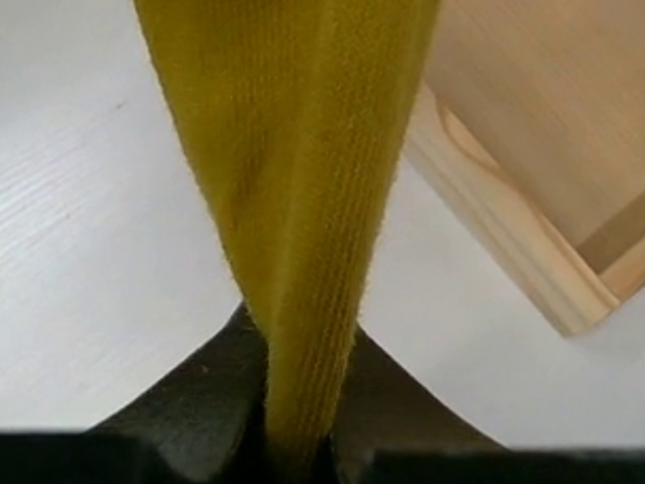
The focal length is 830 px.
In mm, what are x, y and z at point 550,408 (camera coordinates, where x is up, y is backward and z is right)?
(-81, -415, 112)

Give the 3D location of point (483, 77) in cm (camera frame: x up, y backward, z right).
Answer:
(9.1, -45.0, 8.8)

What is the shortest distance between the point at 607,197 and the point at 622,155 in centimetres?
2.6

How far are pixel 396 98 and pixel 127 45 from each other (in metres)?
0.41

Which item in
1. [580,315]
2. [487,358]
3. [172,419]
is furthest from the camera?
[487,358]

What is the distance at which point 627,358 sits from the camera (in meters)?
0.42

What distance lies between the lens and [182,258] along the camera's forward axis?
1.409 ft

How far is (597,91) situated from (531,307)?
126 mm

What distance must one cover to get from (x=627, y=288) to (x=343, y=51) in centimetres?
33.0

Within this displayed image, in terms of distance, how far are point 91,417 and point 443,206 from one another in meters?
0.21

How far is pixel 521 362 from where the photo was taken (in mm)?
420

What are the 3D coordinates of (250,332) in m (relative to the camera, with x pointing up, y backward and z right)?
(-0.012, -0.111, -0.009)

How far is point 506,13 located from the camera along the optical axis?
0.46m

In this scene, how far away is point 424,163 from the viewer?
428 mm

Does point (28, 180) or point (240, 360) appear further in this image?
point (28, 180)

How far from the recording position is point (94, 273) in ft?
1.40

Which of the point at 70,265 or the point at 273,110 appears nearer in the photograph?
the point at 273,110

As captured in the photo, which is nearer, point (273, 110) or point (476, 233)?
point (273, 110)

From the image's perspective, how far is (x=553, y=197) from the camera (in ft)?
1.43

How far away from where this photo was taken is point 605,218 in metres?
0.43

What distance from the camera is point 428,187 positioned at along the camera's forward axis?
1.448 feet

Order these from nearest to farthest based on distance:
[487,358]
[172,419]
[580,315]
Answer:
[172,419] < [580,315] < [487,358]
